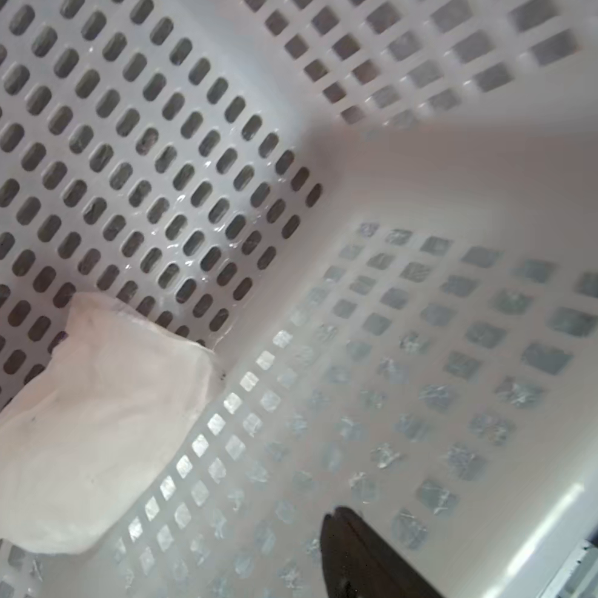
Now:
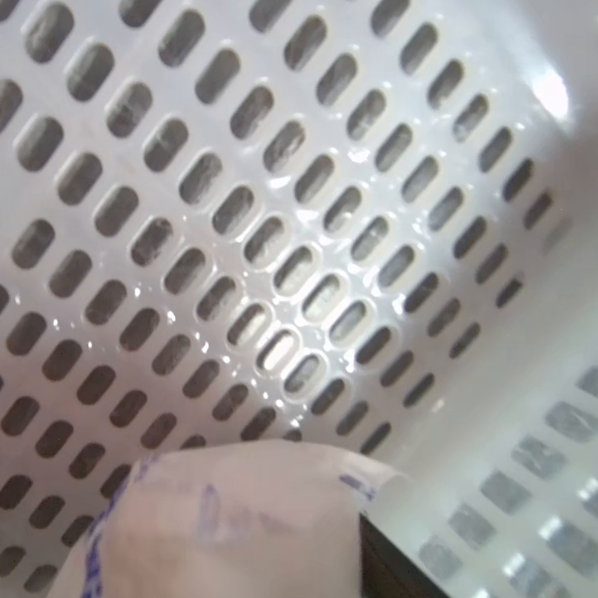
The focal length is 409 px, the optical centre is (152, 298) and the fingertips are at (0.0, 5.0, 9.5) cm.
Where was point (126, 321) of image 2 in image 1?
[61, 240]
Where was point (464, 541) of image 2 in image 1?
[263, 370]
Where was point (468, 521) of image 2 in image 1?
[266, 359]
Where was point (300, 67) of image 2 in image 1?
[152, 100]
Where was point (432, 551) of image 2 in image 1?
[251, 376]
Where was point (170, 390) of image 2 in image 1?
[89, 283]
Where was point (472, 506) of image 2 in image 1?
[269, 351]
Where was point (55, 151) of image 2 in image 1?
[20, 141]
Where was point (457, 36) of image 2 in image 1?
[238, 84]
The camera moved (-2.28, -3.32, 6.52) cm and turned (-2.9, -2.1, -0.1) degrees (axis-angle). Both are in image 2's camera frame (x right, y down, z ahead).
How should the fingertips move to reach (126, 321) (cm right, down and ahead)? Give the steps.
In image 1: (61, 240)
Lens distortion: small, but non-square pixels can throw off triangulation
Estimated depth ~ 8.9 cm
Right of the camera = (x - centre x) * depth / focal length = (126 - 152) * 8.9 / 409 = -0.6 cm
Down from the camera = (y - centre y) * depth / focal length = (321 - 298) * 8.9 / 409 = 0.5 cm
Offset = (right, down, depth) - fingertips = (-0.6, 0.5, 8.9) - (0.0, 5.0, 9.5) = (-0.6, -4.5, -0.6) cm
Between the fingers? no
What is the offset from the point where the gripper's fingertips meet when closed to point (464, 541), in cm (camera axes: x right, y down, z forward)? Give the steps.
In image 1: (263, 370)
Lens distortion: small
With the camera's turn undone = (263, 370) rotated by (2.9, 2.1, 0.1) degrees = (278, 350)
Disparity in y = 350 - 541 = -191 px
Pixels from centre = 350 - 298 = 52 px
Depth = (focal length * move down - pixels from centre * move ahead) / disparity = (409 * (-3.32) - 52 * 6.52) / (-191) = (-1357.88 - 339.04) / (-191) = -1696.92 / (-191) = 8.9 cm
Right of the camera ~ 6.8 cm
Down from the camera ~ 5.0 cm
Offset = (right, down, depth) - fingertips = (6.8, 5.0, 8.9) - (0.0, 5.0, 9.5) = (6.8, 0.0, -0.6) cm
Between the fingers? no
